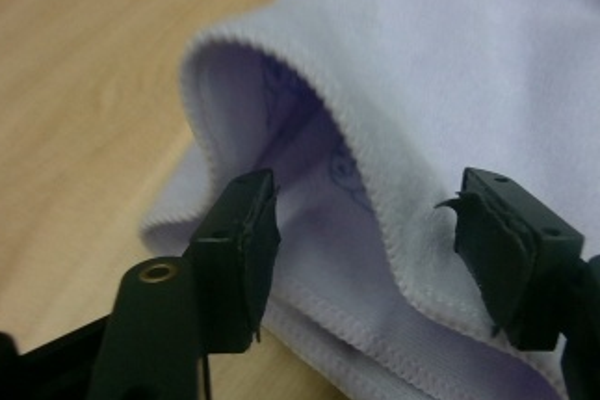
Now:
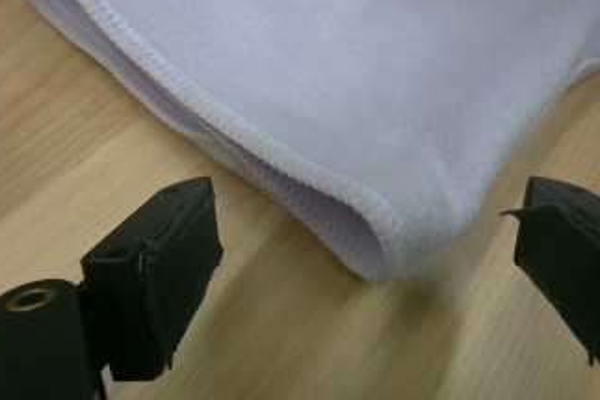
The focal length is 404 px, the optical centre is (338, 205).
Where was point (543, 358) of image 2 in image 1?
out of view
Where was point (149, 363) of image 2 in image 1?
on the gripper
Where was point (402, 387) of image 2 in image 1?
out of view
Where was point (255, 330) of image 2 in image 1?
out of view
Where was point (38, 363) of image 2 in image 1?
on the gripper
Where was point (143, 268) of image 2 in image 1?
on the gripper
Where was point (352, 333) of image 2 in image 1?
out of view
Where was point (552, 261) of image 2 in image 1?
on the gripper
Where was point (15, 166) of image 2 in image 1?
out of view
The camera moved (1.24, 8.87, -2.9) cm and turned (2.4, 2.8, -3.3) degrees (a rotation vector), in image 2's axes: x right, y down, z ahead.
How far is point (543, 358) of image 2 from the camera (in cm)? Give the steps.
In image 1: out of view, so can't triangulate
Estimated depth ≈ 11.1 cm
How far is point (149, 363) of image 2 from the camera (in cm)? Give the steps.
In image 1: it moves with the camera, so can't triangulate
Estimated depth ≈ 6.5 cm
